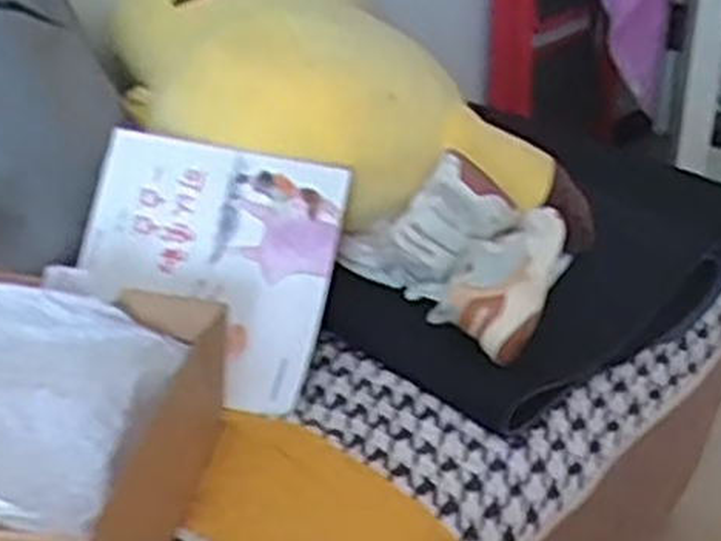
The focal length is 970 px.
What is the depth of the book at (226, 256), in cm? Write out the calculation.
Edge pixels: (282, 158), (230, 409)
Physical size: about 21.0 cm
Size in the image = sqrt((282 - 230)^2 + (409 - 158)^2) = 256 px
Depth = focal length * physical size / size in the image = 970 * 21.0 / 256 = 79.6 cm
